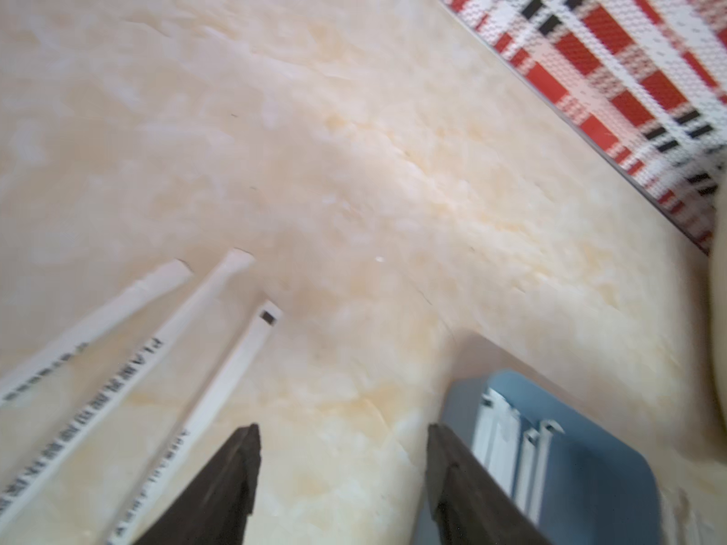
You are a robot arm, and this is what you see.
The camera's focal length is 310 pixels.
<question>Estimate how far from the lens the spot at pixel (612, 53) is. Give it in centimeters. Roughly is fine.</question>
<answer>Close to 41 centimeters.</answer>
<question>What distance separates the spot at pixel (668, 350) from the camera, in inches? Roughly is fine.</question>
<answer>It's 16 inches away.</answer>
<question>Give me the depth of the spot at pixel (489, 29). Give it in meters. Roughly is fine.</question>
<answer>0.42 meters.</answer>
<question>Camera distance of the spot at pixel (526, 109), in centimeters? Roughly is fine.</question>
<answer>The camera is 40 centimeters from the spot at pixel (526, 109).</answer>
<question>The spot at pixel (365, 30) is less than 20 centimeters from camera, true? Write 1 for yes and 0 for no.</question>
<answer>0</answer>
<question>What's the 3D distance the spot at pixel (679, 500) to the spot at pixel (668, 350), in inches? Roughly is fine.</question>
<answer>The distance is about 6 inches.</answer>
